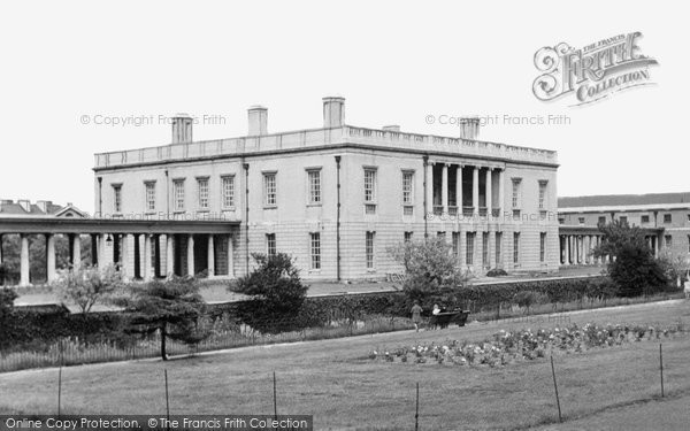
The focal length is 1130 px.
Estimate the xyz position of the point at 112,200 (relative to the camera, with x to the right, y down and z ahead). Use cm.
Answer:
(-1558, -100, 7562)

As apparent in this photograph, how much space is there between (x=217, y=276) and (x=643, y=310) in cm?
2751

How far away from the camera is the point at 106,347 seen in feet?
115

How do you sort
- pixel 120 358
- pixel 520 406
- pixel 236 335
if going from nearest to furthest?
pixel 520 406, pixel 120 358, pixel 236 335

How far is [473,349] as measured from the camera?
30844 millimetres

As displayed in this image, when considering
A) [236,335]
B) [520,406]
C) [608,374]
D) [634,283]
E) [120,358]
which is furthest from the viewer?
[634,283]

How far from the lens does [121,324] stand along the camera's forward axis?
1486 inches

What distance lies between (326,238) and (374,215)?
124 inches

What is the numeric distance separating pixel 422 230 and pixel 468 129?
535 inches

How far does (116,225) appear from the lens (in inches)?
2363

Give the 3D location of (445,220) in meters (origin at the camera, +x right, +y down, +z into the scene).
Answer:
(6.12, 0.28, 68.75)

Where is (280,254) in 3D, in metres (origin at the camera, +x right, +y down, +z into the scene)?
(-2.63, 1.58, 45.69)

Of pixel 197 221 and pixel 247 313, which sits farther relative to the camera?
pixel 197 221

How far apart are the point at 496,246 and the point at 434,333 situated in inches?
1410

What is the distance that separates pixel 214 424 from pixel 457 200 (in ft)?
168

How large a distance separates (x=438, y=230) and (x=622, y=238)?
1122cm

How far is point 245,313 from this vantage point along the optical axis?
141 ft

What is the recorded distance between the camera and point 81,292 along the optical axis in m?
38.7

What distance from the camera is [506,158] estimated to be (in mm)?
75125

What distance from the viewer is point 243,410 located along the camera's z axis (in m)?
22.0

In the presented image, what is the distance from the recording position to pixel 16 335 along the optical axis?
119 feet

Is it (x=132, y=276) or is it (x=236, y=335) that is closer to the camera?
(x=236, y=335)
